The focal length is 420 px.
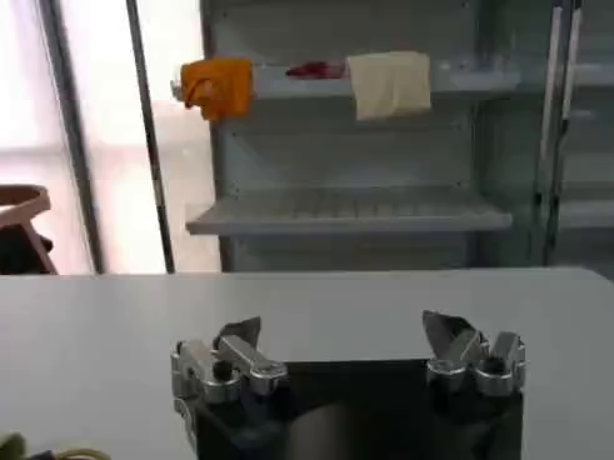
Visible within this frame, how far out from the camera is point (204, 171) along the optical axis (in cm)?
176.7

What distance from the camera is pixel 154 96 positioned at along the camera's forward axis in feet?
5.636

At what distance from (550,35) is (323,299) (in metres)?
0.803

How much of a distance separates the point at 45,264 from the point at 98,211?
0.344m

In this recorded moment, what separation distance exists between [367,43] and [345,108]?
224 mm

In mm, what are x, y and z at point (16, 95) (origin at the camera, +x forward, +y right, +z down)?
(1829, -1221, -566)

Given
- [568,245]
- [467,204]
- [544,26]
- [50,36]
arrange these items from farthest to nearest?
[50,36], [568,245], [467,204], [544,26]

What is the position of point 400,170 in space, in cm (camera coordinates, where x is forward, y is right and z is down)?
(146.5, 33.6, -21.1)

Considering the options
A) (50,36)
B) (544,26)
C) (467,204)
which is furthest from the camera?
(50,36)

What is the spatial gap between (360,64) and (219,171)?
69.8 centimetres

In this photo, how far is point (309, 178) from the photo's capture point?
151.3cm

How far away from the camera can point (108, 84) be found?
174.8 centimetres

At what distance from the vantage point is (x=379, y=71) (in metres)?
1.039

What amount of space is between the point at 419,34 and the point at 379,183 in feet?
1.676

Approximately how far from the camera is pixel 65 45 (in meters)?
1.733

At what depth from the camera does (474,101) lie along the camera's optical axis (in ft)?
4.477

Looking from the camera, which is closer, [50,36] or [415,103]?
[415,103]

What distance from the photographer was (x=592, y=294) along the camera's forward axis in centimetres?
49.1

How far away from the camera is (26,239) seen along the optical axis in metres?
1.596

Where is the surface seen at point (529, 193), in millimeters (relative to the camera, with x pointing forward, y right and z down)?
(1013, 565, -94)

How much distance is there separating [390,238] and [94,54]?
1390mm

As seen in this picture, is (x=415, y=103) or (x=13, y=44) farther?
(x=13, y=44)

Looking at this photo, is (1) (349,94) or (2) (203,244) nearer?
(1) (349,94)
